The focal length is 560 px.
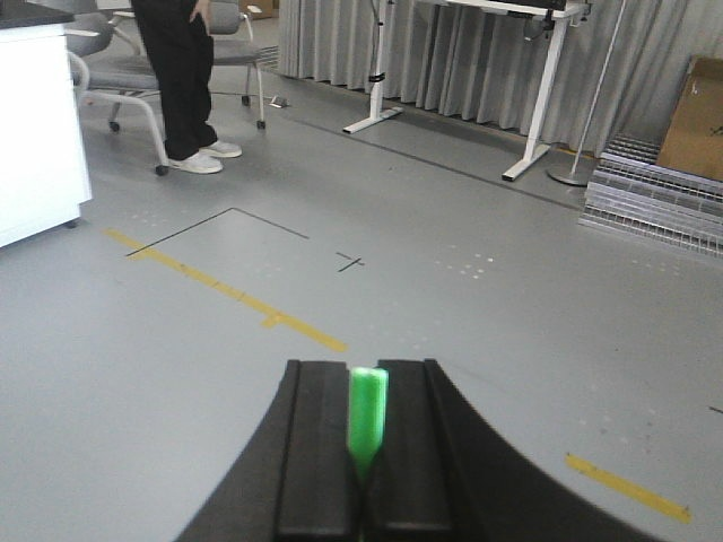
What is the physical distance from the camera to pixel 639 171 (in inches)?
108.28

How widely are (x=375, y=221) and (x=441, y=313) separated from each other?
670 mm

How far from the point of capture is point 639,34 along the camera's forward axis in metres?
3.000

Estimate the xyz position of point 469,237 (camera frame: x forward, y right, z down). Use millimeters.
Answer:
(2363, 463, -64)

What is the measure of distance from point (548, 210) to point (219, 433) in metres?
1.927

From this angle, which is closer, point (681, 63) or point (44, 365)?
point (44, 365)

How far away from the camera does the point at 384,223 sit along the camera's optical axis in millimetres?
2415

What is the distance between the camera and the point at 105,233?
84.42 inches

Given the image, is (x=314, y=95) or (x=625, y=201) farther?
(x=314, y=95)

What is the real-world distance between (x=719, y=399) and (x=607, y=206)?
4.028 feet

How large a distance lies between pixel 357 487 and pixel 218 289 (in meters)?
1.861

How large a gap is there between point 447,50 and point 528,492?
12.523 feet

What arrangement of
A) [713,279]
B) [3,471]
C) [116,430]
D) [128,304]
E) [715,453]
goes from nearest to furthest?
[3,471]
[116,430]
[715,453]
[128,304]
[713,279]

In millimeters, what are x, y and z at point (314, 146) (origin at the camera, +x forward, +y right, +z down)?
(3152, -259, -605)

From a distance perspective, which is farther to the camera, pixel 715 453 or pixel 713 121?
pixel 713 121

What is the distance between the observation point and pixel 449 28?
3550 millimetres

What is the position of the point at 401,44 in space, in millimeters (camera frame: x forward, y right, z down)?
(3795, 280, -1417)

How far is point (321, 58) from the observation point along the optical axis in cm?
421.1

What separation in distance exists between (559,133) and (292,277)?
2.246m

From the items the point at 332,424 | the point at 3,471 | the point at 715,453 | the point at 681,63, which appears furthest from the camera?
the point at 681,63

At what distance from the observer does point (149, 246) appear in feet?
6.831

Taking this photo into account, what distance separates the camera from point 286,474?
8.7 centimetres

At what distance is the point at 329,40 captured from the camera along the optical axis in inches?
162.22
